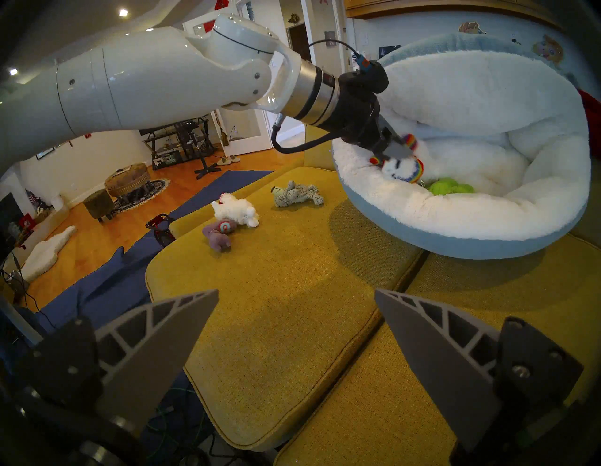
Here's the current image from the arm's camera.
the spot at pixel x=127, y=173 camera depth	280.9 cm
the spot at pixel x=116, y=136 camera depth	376.6 cm
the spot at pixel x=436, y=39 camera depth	30.1 cm
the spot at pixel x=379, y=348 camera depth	32.3 cm
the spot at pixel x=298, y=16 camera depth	361.6 cm
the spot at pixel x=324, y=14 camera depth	170.5 cm
